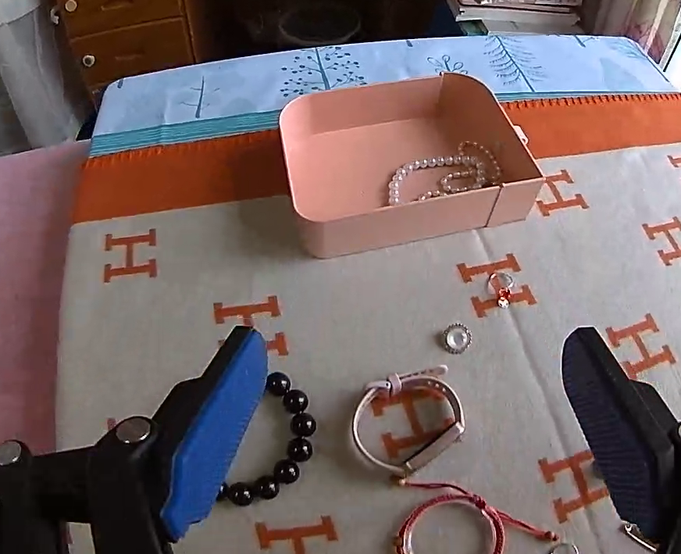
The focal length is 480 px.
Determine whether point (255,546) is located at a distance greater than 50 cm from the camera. Nope
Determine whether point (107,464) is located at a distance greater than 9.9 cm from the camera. Nope
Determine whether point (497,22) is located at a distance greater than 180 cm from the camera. Nope
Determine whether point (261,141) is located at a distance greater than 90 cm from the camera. Nope
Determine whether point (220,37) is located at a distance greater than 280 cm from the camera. Nope
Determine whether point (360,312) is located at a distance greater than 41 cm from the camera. Nope
